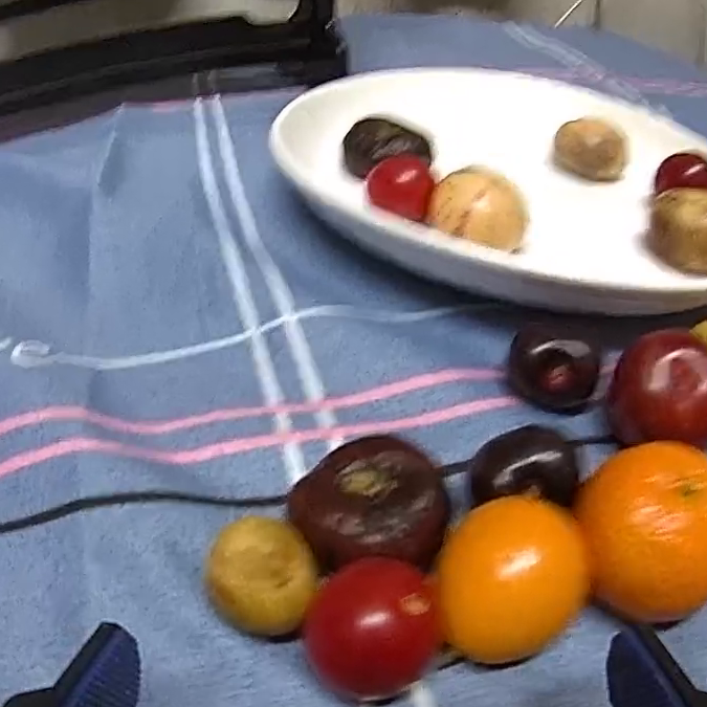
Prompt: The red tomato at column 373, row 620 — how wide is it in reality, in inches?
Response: 1.1 in

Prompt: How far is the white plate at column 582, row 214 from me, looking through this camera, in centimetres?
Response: 29.2 cm

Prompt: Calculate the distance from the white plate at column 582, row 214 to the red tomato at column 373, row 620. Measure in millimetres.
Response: 247 mm

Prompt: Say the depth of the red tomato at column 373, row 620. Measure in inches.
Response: 5.0 in

